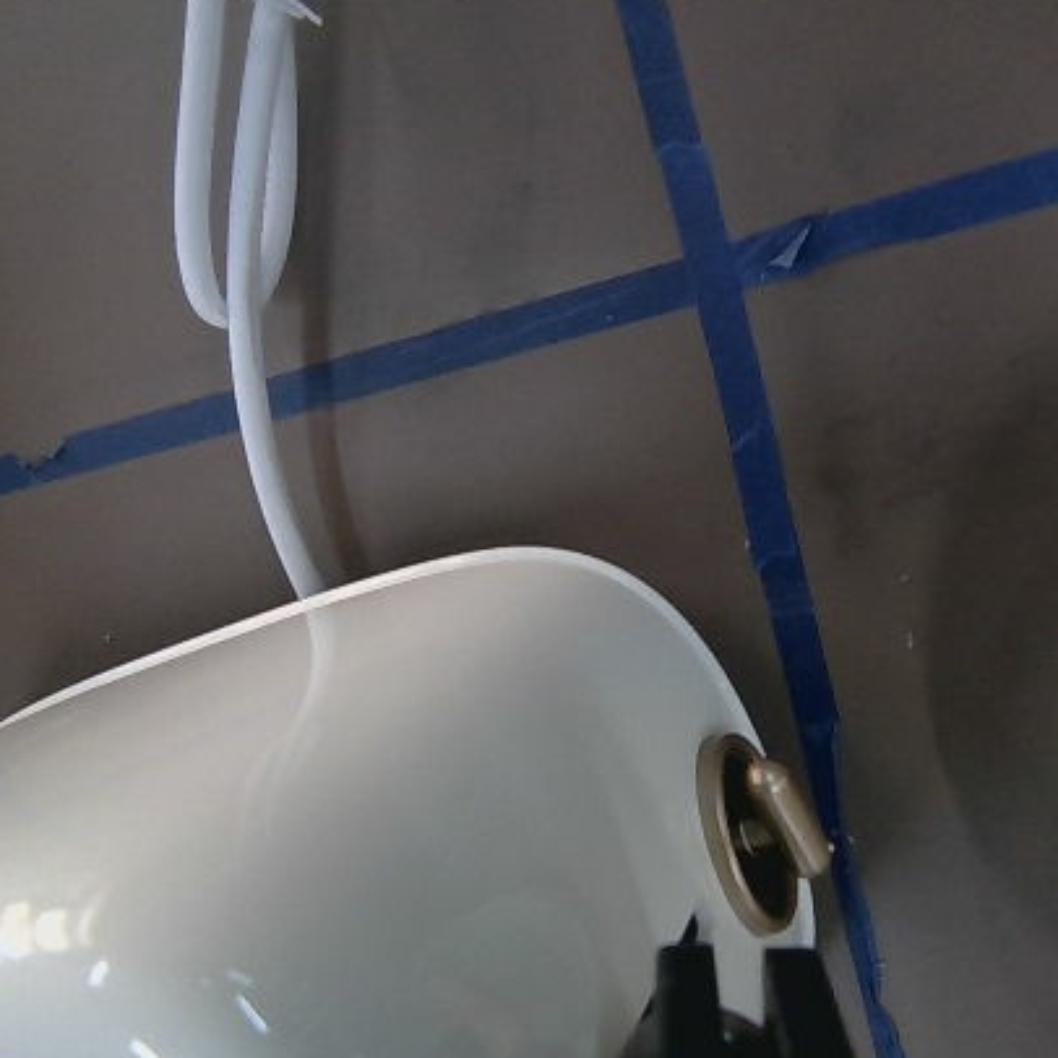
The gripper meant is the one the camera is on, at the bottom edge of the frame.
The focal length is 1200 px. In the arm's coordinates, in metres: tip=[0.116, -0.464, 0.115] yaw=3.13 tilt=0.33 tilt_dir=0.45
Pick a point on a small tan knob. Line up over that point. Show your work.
Small tan knob: at (751, 835)
Spot straight below the gripper: (854, 729)
Offset right in the picture: about -0.013 m
Offset up in the picture: about -0.005 m
Picture right, in the arm's axes = (cos(yaw), sin(yaw)) = (cos(3.13), sin(3.13)) = (-1.000, 0.012)
Picture up, in the arm's axes = (-sin(yaw), cos(yaw)) = (-0.012, -1.000)
Move = offset right * picture right + offset up * picture up = -0.013 * (-1.000, 0.012) + (-0.005) * (-0.012, -1.000) = (0.013, 0.005) m
Goal = tip + move = (0.116, -0.464) + (0.013, 0.005) = (0.129, -0.459) m
Length of the move = sqrt(0.013^2 + 0.005^2) = 0.014 m
Lined up to begin with (within 0.02 m)? 0.014 < 0.02, so yes
